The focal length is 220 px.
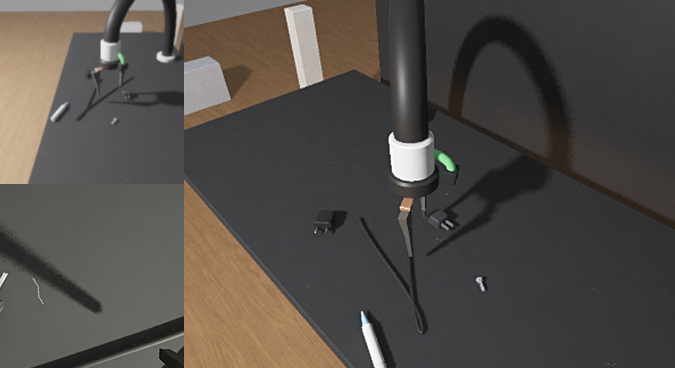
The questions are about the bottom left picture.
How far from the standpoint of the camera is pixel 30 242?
14.6 centimetres

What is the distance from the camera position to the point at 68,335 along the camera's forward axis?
15.2 centimetres

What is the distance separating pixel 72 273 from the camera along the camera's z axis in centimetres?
15.2

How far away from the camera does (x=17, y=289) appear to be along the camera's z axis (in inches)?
5.69

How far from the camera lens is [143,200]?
16.0cm

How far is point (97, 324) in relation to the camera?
15.6 centimetres

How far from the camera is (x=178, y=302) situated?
0.166 metres

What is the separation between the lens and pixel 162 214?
0.162 meters
